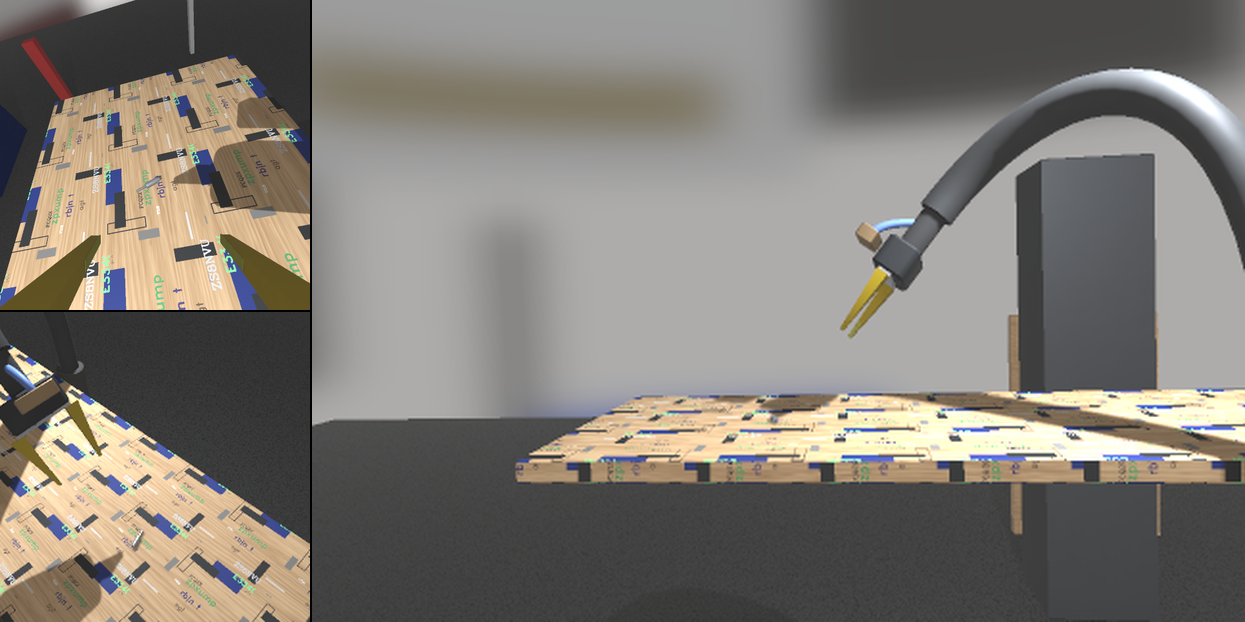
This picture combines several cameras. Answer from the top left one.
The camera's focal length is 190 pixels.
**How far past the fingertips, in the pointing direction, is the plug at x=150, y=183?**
17.4 cm

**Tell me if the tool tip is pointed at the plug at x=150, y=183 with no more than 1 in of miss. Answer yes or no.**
yes

